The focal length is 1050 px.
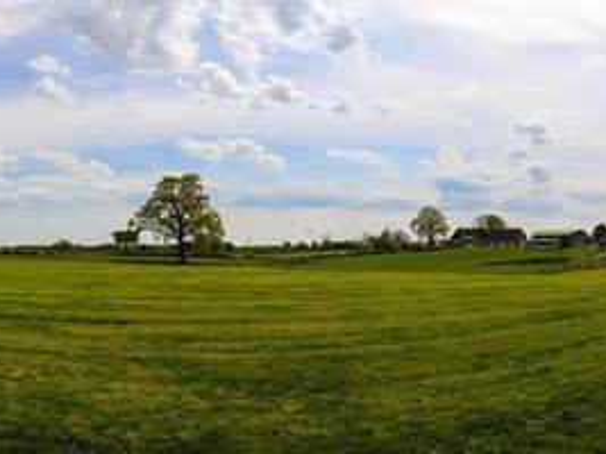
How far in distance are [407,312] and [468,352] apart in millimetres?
12039

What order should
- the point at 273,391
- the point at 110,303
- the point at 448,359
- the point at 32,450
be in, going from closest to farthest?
the point at 32,450 → the point at 273,391 → the point at 448,359 → the point at 110,303

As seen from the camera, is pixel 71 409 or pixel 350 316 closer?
pixel 71 409

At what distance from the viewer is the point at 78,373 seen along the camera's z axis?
2636cm

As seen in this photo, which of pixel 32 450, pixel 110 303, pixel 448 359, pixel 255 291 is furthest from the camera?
pixel 255 291

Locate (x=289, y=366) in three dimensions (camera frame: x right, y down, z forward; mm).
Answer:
(-382, 3770, 28580)

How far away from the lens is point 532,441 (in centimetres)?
2112

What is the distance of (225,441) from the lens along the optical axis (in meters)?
20.3

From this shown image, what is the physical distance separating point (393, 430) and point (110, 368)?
8.95m

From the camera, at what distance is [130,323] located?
37.6 metres

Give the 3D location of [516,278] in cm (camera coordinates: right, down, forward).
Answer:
(1569, 381, 8095)

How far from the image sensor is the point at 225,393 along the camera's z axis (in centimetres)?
2471

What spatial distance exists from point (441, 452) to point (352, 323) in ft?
62.5

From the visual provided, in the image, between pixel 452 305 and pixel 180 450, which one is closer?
pixel 180 450

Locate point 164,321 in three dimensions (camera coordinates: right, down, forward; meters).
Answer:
(-5.14, 3.52, 38.88)

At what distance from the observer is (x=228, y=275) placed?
260 ft

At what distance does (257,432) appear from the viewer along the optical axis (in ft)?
69.2

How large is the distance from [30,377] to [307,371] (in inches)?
285

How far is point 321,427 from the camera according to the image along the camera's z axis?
21.6 m

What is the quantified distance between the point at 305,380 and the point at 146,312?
16.7 m

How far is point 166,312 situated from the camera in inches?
1673

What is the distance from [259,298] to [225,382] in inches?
1002

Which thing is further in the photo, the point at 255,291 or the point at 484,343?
the point at 255,291
